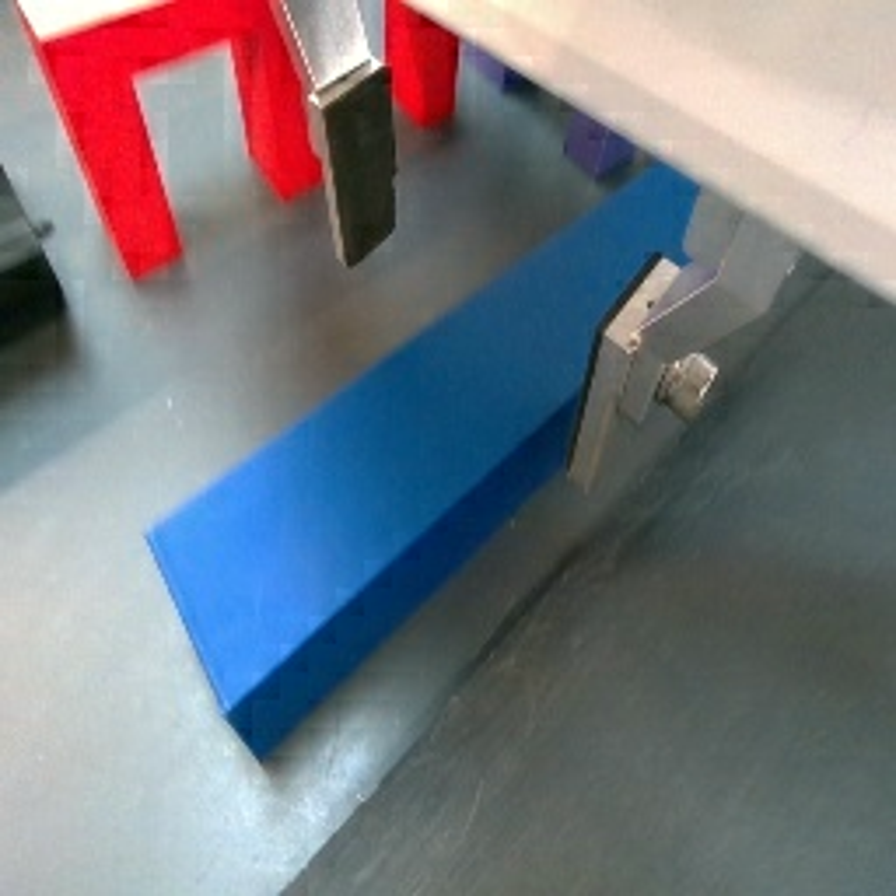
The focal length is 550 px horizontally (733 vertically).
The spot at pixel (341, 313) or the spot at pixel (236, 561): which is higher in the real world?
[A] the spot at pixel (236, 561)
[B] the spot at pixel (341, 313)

A

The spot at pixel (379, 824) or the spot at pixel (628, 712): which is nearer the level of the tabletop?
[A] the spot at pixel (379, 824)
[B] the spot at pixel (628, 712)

A

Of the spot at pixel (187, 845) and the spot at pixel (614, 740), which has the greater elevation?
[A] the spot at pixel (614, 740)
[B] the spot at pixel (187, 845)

A

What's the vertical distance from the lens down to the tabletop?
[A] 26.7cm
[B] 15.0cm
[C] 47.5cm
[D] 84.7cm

B

